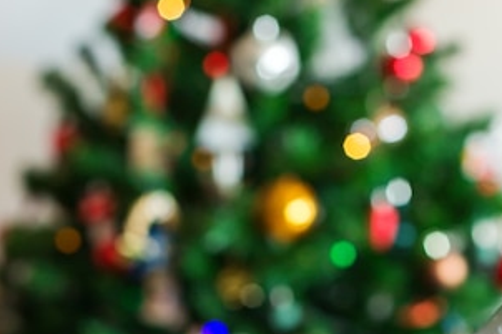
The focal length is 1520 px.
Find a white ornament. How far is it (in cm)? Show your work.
Pixel: (225, 133)
Edges: (223, 75), (226, 195)
Size in the image = sqrt((226 - 223)**2 + (195 - 75)**2) = 120 px
True size ~ 9.1 cm
Depth = focal length * true size / size in the image = 1520 * 9.1 / 120 = 115.3 cm
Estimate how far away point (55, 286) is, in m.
1.208
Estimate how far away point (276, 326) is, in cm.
119.5
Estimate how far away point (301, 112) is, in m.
1.212
